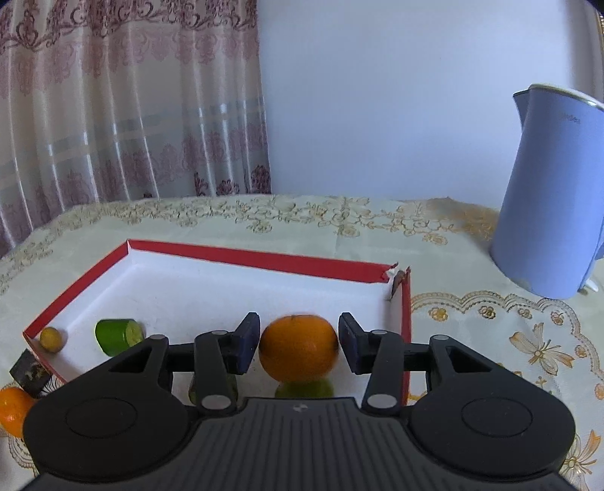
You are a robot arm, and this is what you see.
(1) Quick check: how far is the spot at pixel (335,208) from the spot at pixel (309,352)? Answer in centimetres. Number only.
Solution: 34.1
(2) What's the camera's distance to the spot at pixel (228,103)? Answer in centimetres. Number only.
Solution: 98.4
(3) Say the depth of the spot at pixel (335,208). Answer in centimetres. Number only.
Solution: 43.4
